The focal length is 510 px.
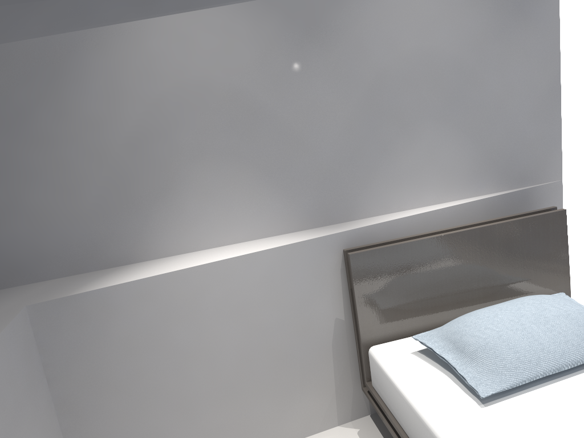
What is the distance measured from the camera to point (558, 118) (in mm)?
2411

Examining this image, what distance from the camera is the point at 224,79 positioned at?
2052 mm

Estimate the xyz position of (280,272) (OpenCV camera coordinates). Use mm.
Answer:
(-46, 222, 2088)

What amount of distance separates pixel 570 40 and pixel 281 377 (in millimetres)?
3071

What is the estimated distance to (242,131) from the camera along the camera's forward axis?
6.92 feet

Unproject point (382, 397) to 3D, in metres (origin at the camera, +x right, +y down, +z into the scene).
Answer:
(0.37, 0.72, 2.04)

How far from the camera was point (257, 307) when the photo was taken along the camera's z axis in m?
2.08

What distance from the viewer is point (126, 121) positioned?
6.57ft

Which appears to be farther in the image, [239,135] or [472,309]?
[472,309]

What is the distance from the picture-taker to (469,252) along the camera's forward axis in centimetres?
220

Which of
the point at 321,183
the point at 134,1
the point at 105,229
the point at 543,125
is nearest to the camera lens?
the point at 134,1

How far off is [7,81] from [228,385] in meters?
1.46

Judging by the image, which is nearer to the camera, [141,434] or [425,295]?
[141,434]

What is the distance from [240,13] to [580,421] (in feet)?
6.06

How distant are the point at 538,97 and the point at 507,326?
116cm

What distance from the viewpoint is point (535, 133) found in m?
2.40

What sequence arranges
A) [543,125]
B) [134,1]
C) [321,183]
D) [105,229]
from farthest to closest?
[543,125] > [321,183] > [105,229] > [134,1]

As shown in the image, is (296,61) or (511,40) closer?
(296,61)

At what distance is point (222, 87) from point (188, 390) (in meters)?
1.24

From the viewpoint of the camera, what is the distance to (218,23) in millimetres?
2004

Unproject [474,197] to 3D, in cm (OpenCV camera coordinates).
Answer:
(86, -10, 240)

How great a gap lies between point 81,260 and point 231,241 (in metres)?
0.62

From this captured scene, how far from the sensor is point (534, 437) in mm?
1473
